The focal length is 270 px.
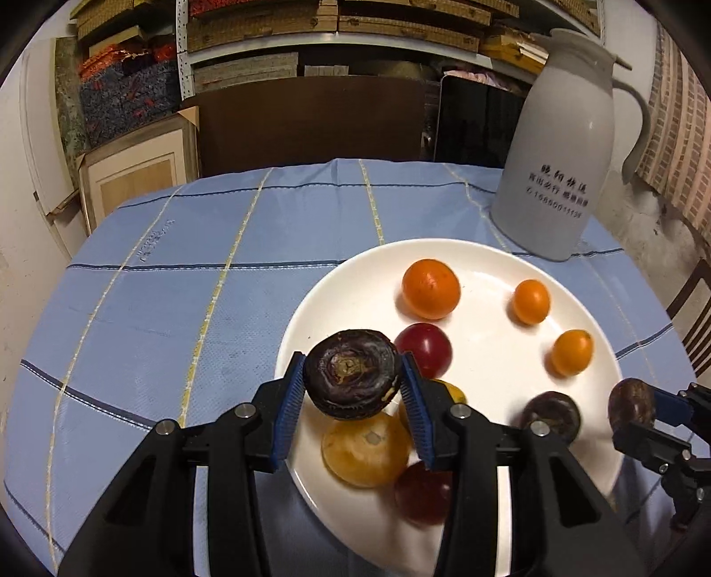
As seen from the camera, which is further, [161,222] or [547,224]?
[161,222]

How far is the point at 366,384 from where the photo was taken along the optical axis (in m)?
0.10

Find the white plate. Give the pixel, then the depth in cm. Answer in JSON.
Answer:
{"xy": [489, 369], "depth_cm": 17.4}

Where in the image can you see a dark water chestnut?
[351, 374]

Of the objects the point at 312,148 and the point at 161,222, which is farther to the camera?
the point at 312,148

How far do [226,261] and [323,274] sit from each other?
0.336ft

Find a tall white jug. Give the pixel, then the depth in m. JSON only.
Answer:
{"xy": [556, 147], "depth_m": 0.200}

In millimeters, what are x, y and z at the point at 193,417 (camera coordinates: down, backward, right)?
(84, -148, -106)

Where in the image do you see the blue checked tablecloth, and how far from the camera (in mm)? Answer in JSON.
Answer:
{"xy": [178, 289], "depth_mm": 226}

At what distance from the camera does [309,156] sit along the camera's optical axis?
0.90 metres

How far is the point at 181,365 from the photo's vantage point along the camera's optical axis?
0.17 metres

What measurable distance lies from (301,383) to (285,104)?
3.177 feet

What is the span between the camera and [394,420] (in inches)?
4.80

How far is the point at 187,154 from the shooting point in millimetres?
747

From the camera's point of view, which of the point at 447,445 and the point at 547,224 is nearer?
the point at 447,445

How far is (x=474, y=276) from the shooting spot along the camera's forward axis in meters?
0.23

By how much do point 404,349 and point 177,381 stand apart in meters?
0.16

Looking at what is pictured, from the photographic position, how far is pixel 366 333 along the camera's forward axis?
11.7 centimetres

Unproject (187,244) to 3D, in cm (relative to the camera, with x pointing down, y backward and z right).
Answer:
(-5.6, -27.5, -19.1)

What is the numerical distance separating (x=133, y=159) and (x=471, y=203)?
3.683ft

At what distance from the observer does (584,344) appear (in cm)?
14.3
